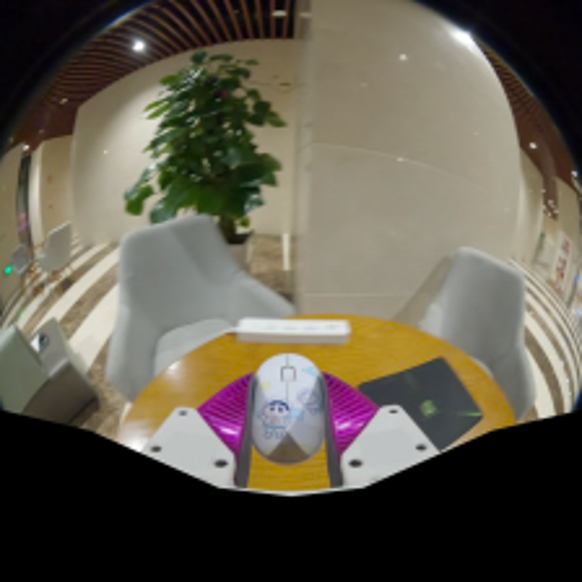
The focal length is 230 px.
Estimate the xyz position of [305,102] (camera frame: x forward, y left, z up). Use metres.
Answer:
(0.673, -0.055, 0.751)

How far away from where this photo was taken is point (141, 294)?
2.691 ft

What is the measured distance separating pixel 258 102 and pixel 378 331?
4.557 feet

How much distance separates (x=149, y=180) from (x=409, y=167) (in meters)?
1.437

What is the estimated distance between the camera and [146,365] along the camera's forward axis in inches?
26.85

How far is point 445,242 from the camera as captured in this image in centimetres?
88.6

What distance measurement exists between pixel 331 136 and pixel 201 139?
0.764 meters

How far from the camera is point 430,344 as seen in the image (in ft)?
1.531

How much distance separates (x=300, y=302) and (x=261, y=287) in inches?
10.32

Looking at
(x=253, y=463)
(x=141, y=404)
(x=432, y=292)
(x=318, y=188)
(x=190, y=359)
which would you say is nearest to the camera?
(x=253, y=463)

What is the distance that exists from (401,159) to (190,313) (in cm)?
110.8

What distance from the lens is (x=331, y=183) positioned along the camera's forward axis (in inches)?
29.14

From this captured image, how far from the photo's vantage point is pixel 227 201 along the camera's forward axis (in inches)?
46.02

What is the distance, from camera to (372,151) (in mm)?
679

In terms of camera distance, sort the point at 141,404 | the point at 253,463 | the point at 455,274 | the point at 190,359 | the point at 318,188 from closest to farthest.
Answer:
the point at 253,463, the point at 141,404, the point at 190,359, the point at 318,188, the point at 455,274

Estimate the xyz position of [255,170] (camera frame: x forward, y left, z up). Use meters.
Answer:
(1.092, 0.191, 0.644)

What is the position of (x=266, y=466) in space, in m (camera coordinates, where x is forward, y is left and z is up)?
(0.251, 0.036, -0.253)

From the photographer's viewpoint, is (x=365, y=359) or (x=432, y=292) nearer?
(x=365, y=359)

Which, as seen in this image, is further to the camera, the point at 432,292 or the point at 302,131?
the point at 432,292

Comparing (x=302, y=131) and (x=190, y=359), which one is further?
(x=302, y=131)

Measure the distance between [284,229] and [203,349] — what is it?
3024 mm

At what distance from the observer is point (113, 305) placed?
1.776 metres

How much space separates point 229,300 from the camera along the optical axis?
100.1 cm
